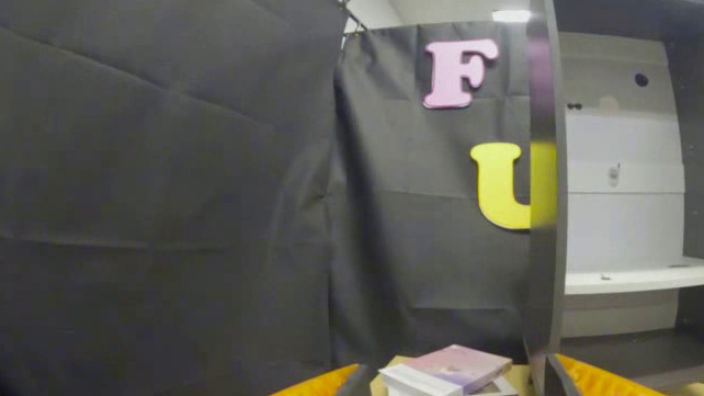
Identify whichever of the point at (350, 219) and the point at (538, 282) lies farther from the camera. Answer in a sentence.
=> When the point at (350, 219) and the point at (538, 282) are compared by camera distance, the farther is the point at (350, 219).
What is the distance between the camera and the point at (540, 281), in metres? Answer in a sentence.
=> Seen from the camera, the point at (540, 281) lies at a depth of 0.493 m.
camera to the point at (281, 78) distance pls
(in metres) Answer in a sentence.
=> The picture puts the point at (281, 78) at a depth of 0.991 m.
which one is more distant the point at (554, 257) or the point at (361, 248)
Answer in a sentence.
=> Of the point at (554, 257) and the point at (361, 248), the more distant from the viewpoint is the point at (361, 248).
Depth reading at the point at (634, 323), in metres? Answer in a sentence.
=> In camera coordinates, the point at (634, 323) has a depth of 0.501 m.
